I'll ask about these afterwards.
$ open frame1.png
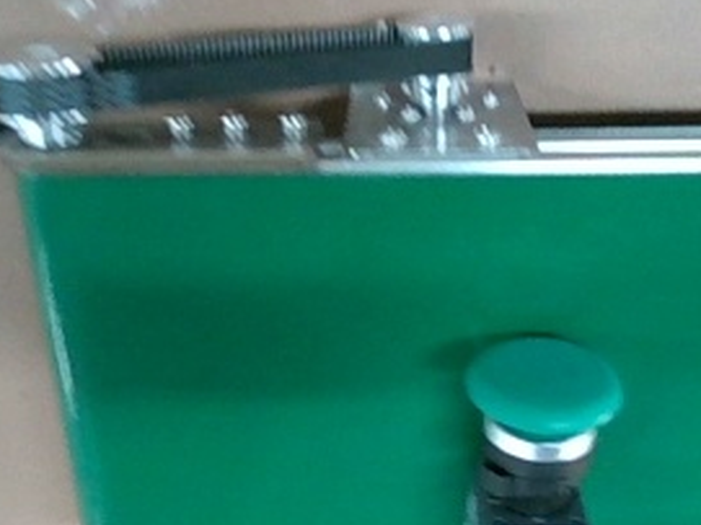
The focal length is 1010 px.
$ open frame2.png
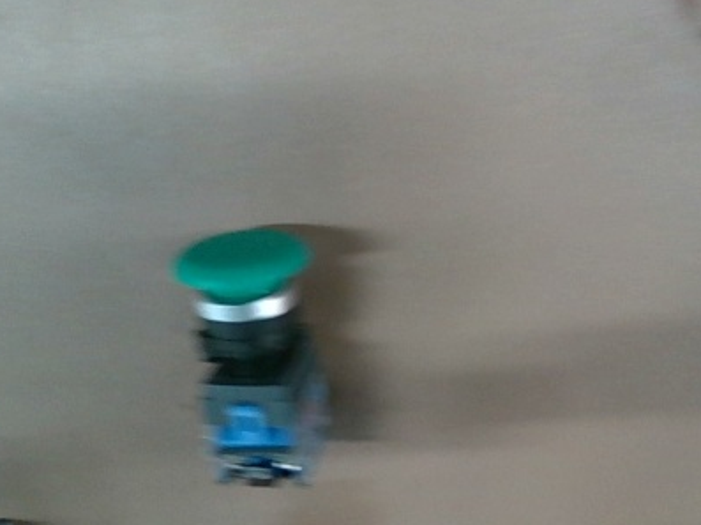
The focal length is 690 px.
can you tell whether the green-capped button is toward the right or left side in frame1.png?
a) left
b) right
b
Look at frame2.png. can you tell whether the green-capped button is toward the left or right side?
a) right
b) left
b
